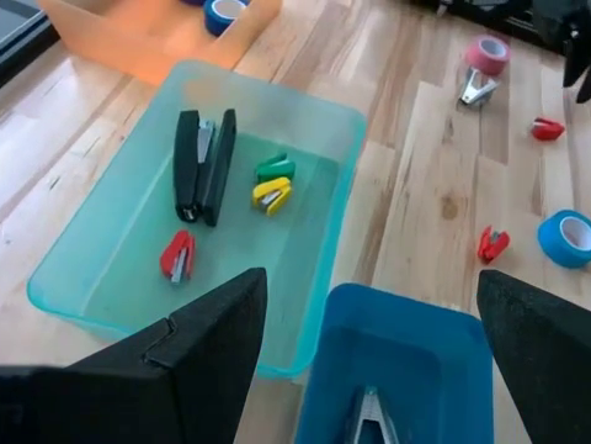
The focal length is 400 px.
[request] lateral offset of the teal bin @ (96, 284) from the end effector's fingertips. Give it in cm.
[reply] Left by 20.6 cm
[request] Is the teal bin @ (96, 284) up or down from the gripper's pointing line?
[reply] Down
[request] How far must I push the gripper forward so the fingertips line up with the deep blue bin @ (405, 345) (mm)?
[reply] About 197 mm
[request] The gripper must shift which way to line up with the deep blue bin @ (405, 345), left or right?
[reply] Right
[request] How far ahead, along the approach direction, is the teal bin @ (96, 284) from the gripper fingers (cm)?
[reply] About 18.7 cm
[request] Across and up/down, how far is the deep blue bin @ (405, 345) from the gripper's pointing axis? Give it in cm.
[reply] Right by 4.8 cm; down by 16.3 cm
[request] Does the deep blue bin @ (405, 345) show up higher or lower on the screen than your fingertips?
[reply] Lower
